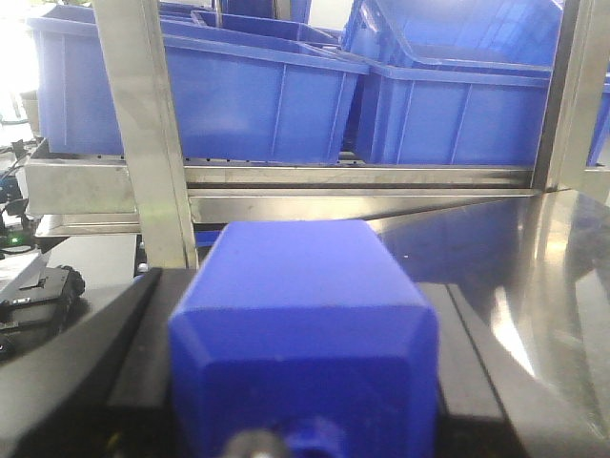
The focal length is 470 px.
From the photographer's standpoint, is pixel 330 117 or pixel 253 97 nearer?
pixel 253 97

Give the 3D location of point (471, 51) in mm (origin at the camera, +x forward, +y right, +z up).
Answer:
(1014, 379, 335)

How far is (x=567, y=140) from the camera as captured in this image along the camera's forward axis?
725 mm

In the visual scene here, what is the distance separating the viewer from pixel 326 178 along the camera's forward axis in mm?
693

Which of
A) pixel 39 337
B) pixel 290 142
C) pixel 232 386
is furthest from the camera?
pixel 39 337

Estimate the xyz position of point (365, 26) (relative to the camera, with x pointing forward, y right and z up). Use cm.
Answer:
(82.1, 12.3, 31.5)

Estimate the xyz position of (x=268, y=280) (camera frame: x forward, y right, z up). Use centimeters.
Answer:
(8.3, -0.5, -1.3)

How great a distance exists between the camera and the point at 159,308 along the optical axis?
0.10 m

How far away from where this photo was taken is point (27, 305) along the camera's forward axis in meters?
1.47

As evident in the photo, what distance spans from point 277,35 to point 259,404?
1.21 m

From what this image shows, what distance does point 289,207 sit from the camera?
2.138 feet

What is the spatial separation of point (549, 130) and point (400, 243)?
0.32 meters

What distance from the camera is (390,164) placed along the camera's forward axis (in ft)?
2.44

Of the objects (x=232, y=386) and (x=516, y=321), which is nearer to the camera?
(x=232, y=386)

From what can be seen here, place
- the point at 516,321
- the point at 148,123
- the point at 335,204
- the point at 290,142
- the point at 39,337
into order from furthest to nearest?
the point at 39,337 > the point at 290,142 > the point at 335,204 > the point at 148,123 > the point at 516,321

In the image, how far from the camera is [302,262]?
0.305ft

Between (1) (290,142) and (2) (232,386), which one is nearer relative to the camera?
(2) (232,386)

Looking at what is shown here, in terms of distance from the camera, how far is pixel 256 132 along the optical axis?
708 millimetres

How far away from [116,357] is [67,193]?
0.58 meters

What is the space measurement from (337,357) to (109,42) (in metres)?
0.52

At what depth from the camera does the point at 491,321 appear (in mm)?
470

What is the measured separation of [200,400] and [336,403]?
0.02m

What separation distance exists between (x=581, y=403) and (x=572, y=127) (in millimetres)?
482
